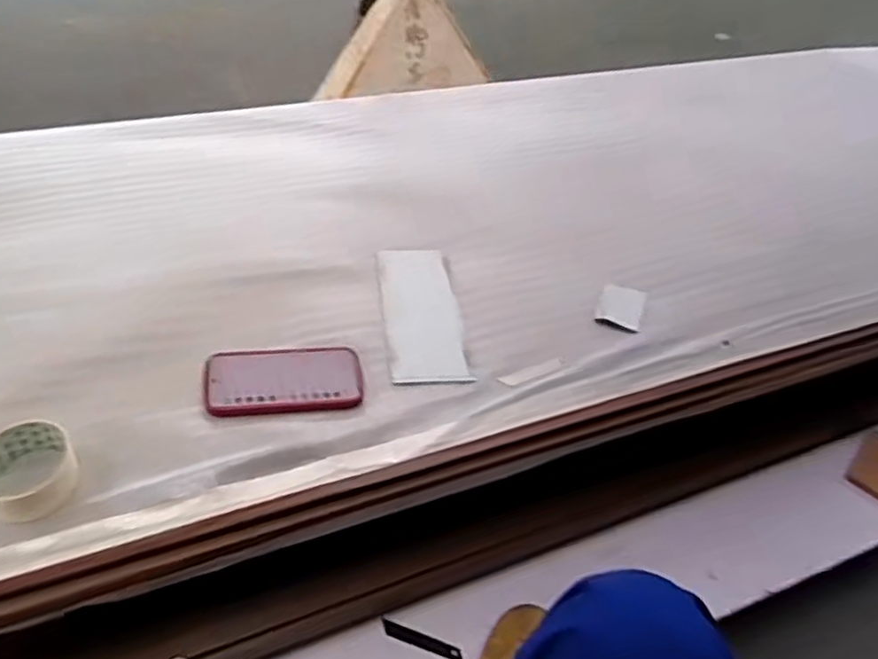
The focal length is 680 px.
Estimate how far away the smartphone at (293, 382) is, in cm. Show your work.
Edges: (202, 386), (363, 377)
True span parallel to the image plane ≈ 17.3 cm
Apparent span = sqrt((363 - 202)^2 + (386 - 377)^2) = 161 px
Distance from the camera = focal length * true span / apparent span = 680 * 17.3 / 161 = 73.1 cm
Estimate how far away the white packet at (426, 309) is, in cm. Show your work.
Edges: (415, 250), (434, 384)
True span parallel to the image plane ≈ 16.4 cm
Apparent span = sqrt((434 - 415)^2 + (384 - 250)^2) = 135 px
Distance from the camera = focal length * true span / apparent span = 680 * 16.4 / 135 = 82.6 cm
